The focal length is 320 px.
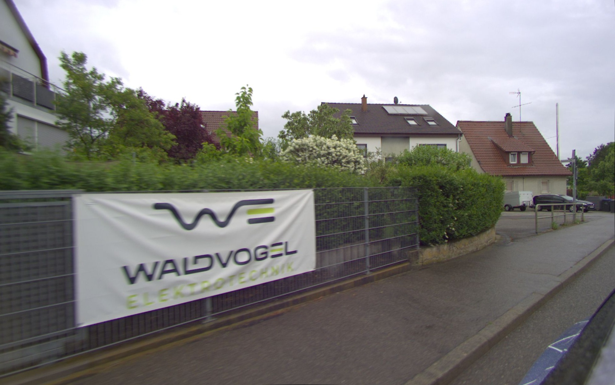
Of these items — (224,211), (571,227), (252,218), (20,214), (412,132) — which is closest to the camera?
(20,214)

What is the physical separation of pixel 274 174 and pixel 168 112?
11.7m

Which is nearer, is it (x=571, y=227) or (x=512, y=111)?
(x=571, y=227)

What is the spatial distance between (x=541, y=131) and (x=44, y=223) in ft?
147

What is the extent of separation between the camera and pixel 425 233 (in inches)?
227

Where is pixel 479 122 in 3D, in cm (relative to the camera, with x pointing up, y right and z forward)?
(713, 1982, 3570)

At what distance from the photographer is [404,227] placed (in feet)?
18.5

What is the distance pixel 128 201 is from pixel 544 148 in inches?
1659

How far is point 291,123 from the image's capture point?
63.6ft

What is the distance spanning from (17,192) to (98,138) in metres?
9.60

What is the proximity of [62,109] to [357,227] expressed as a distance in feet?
29.6

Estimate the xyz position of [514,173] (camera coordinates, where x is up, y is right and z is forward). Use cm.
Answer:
(145, 2077, 3126)

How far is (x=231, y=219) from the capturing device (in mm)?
3264

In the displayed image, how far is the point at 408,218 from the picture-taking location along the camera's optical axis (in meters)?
5.69

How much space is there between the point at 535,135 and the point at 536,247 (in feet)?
115

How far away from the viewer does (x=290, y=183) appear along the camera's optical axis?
14.7 ft

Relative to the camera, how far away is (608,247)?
7.94 meters

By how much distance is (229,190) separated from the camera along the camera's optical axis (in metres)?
3.63

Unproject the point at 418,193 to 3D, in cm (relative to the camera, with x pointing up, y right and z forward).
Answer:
(-8, 209, 575)

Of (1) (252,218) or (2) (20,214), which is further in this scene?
(1) (252,218)

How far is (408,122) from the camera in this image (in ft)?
104

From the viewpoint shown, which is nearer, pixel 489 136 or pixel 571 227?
pixel 571 227

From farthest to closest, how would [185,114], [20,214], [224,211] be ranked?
[185,114], [224,211], [20,214]
